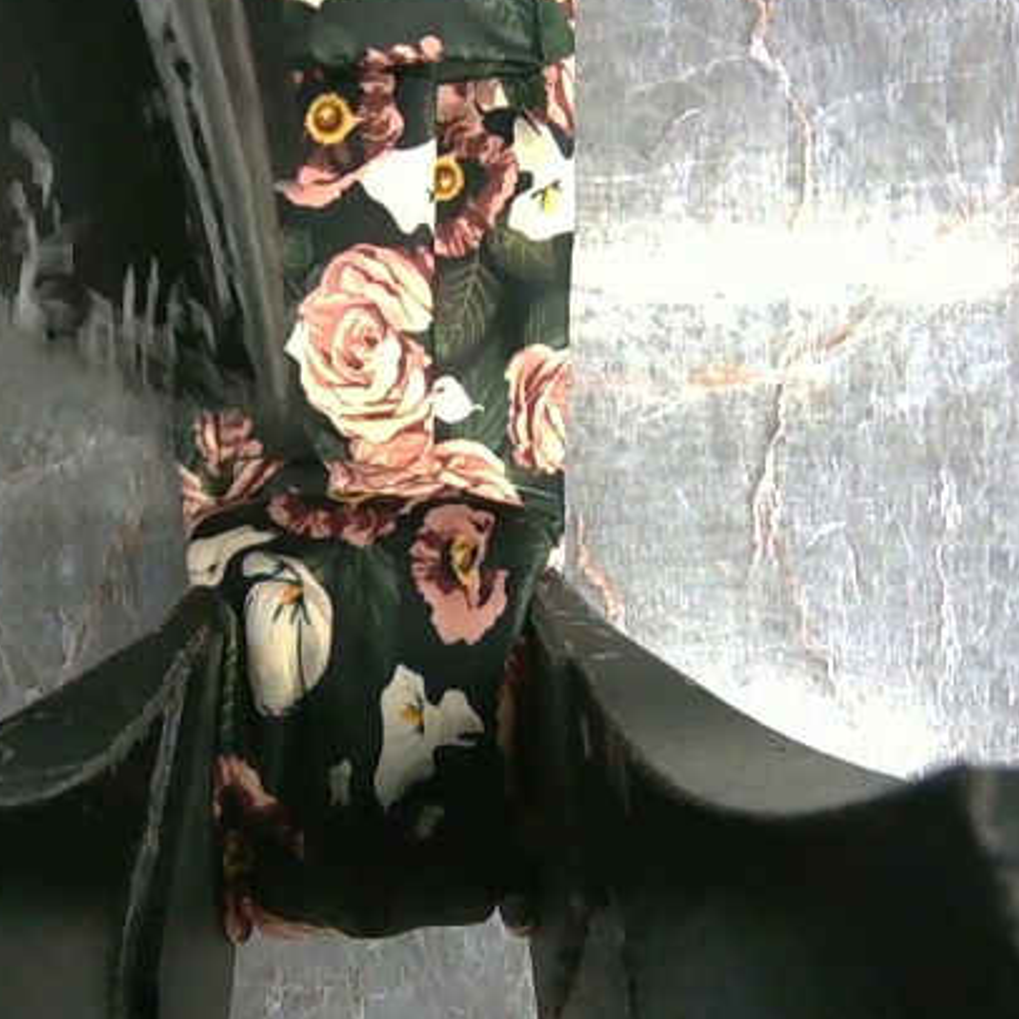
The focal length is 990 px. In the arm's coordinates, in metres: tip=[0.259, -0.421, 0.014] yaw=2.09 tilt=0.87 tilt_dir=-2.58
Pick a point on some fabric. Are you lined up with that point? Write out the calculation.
Fabric: pixel (375, 525)
Going straight down, the gripper lands at: (387, 570)
Gap right in the picture: about 0.000 m
Gap up in the picture: about 0.008 m
Picture right, in the arm's axes = (cos(yaw), sin(yaw)) = (cos(2.09), sin(2.09)) = (-0.496, 0.868)
Picture up, in the arm's axes = (-sin(yaw), cos(yaw)) = (-0.868, -0.496)
Move = gap right * picture right + gap up * picture up = 0.000 * (-0.496, 0.868) + 0.008 * (-0.868, -0.496) = (-0.007, -0.004) m
New position = tip + move = (0.259, -0.421) + (-0.007, -0.004) = (0.252, -0.425) m
Length of the move = sqrt((-0.007)^2 + (-0.004)^2) = 0.008 m
Lined up (within 0.02 m)? 0.008 < 0.02, so yes
